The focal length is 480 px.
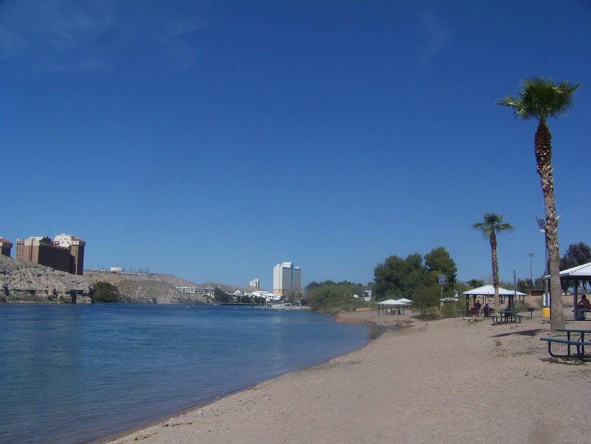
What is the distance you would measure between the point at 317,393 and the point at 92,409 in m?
5.89

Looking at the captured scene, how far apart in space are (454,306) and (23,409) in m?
36.3

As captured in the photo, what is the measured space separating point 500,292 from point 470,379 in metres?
21.9

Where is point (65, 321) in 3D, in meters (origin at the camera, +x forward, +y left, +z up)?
(55.28, 26.37, -11.35)

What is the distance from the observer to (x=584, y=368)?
932 cm

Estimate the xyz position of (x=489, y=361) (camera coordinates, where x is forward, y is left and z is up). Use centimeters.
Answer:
(1200, -482, -346)

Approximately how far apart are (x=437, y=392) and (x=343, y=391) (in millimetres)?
2438

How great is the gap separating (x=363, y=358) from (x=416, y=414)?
1065 centimetres

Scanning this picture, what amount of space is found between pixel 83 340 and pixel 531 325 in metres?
27.6

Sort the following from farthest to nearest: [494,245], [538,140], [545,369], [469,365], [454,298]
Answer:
[454,298] → [494,245] → [538,140] → [469,365] → [545,369]

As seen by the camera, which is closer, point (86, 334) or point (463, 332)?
point (463, 332)

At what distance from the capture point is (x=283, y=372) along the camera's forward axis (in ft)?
58.7

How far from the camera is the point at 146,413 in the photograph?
11625 mm

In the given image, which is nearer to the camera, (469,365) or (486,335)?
(469,365)

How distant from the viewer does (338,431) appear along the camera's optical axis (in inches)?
283

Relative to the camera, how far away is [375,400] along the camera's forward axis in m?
9.21

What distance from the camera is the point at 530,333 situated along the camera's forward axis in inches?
616

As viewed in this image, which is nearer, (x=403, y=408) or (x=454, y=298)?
(x=403, y=408)

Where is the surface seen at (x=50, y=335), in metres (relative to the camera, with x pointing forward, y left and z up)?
(35.97, 18.28, -8.42)

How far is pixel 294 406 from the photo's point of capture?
31.9 ft

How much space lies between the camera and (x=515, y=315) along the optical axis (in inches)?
864

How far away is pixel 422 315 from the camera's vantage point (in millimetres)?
46594

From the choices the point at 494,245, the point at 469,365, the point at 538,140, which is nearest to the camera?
the point at 469,365
